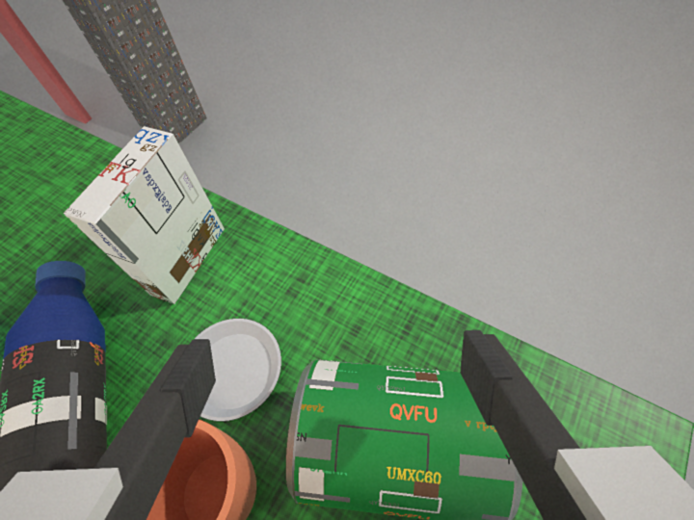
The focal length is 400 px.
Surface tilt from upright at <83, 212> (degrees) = 89
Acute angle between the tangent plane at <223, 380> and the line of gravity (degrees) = 90
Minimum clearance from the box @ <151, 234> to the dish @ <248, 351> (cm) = 4.2
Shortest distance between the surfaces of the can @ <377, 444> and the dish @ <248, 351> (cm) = 2.6
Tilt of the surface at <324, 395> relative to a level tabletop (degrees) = 17
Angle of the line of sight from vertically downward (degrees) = 32
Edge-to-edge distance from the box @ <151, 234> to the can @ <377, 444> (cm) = 13.0
